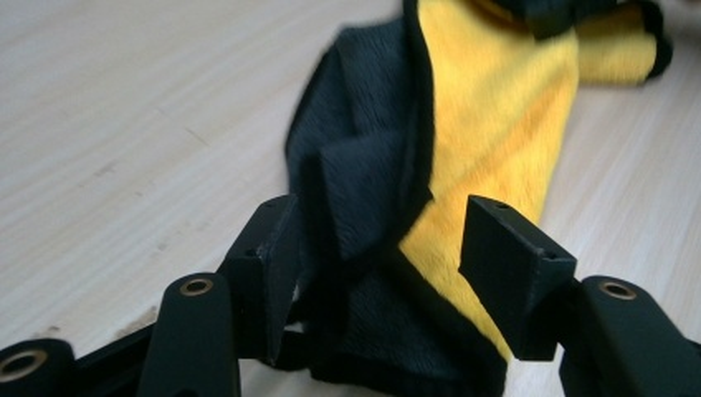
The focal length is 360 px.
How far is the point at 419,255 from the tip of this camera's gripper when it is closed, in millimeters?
40

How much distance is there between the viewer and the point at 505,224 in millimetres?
82

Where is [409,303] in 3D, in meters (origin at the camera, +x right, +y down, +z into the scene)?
(0.022, 0.040, 0.137)

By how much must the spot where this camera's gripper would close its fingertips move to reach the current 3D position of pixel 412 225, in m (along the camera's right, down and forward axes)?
(0.014, 0.003, 0.025)

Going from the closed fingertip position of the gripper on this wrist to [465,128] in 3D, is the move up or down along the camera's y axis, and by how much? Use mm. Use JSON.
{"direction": "up", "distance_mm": 42}

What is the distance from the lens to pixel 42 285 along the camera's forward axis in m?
0.15

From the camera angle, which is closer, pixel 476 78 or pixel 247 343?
pixel 247 343

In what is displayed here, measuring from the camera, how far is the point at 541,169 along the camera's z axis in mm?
174

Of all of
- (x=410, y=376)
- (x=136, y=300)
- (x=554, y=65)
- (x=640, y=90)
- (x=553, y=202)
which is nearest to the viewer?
(x=410, y=376)

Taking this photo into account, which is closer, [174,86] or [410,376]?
[410,376]

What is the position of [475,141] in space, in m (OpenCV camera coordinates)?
(0.060, -0.028, 0.172)

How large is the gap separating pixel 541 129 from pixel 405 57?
0.08m

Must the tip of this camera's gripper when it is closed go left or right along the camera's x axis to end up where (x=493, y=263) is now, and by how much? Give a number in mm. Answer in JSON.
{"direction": "right", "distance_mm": 25}

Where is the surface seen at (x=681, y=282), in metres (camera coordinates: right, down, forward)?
(0.143, 0.036, 0.154)

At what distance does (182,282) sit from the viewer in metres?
0.07

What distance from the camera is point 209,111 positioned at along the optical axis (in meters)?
0.20

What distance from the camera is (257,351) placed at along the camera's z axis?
0.07 meters

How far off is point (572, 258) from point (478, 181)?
0.336ft

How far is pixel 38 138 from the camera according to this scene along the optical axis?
19.3 cm

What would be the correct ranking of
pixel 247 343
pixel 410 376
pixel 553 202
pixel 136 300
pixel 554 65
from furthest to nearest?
pixel 554 65 → pixel 553 202 → pixel 136 300 → pixel 410 376 → pixel 247 343

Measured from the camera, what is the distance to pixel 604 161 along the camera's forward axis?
18.9 cm

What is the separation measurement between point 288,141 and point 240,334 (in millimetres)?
132

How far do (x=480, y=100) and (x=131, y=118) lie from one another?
7.54 inches

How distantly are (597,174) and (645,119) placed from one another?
0.06 m

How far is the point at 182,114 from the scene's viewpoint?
0.20m

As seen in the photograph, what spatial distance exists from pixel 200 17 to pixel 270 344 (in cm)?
25.9

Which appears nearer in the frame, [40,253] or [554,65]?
[40,253]
